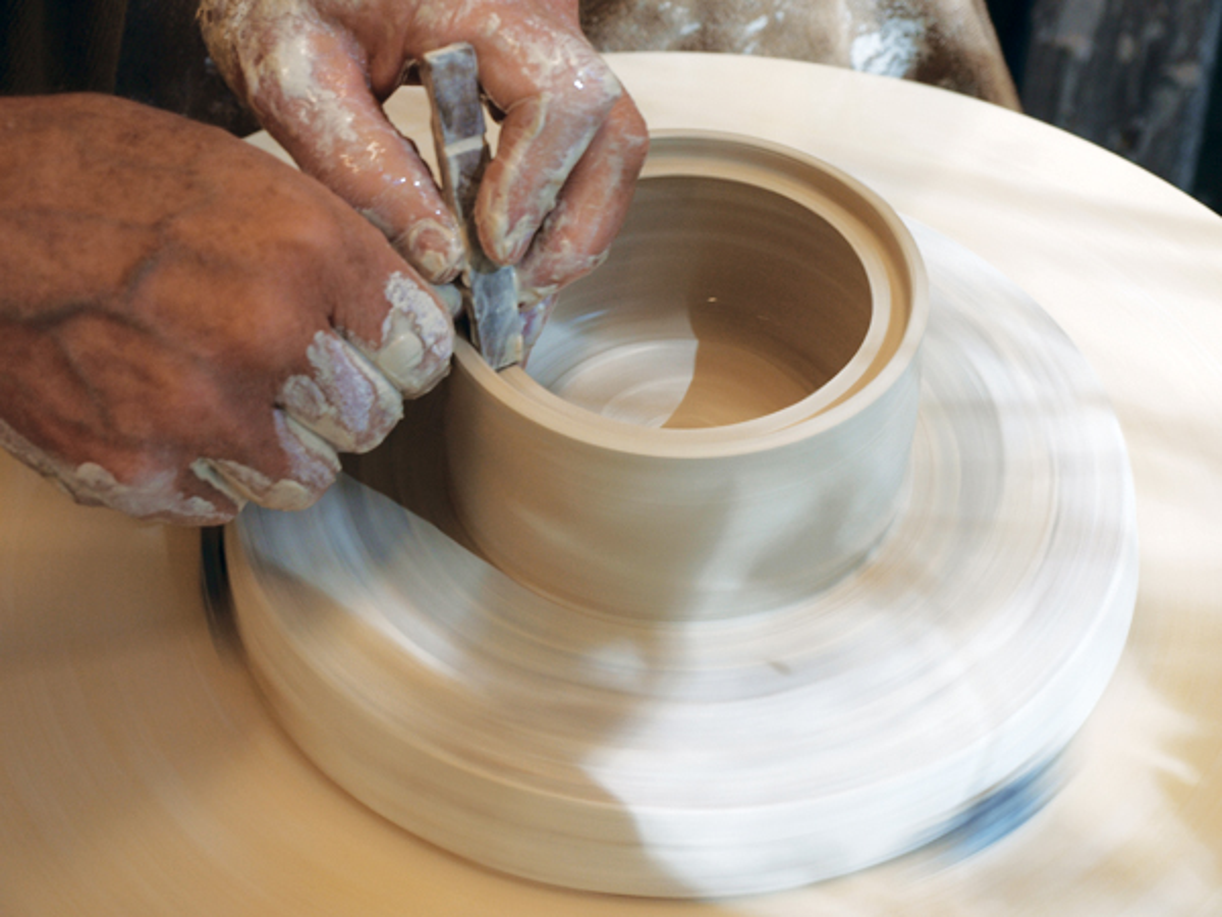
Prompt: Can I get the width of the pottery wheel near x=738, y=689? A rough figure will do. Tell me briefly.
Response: To fit around the pottery wheel near x=738, y=689, the fingers should spread 245 mm.

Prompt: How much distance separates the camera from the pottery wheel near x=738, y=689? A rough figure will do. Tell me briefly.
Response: The estimated depth of the pottery wheel near x=738, y=689 from the camera is 466 mm.

